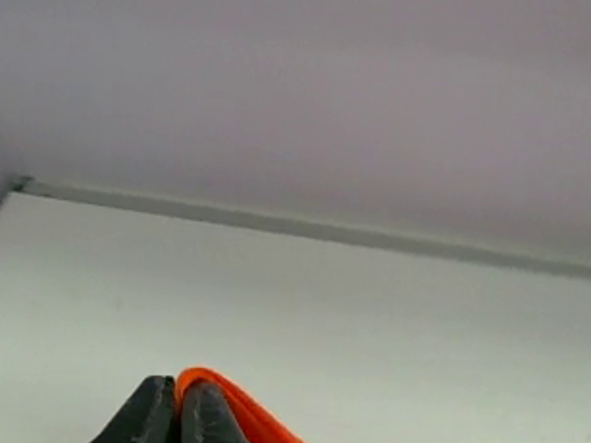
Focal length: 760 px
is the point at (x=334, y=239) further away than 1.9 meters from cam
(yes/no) No.
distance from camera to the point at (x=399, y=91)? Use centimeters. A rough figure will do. 76 centimeters.
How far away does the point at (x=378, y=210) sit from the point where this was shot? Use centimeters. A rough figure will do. 87 centimeters.
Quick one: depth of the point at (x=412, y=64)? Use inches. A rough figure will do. 29 inches.
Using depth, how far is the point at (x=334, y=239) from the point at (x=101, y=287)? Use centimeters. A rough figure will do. 27 centimeters.
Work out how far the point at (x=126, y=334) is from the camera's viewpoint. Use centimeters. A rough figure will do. 74 centimeters.
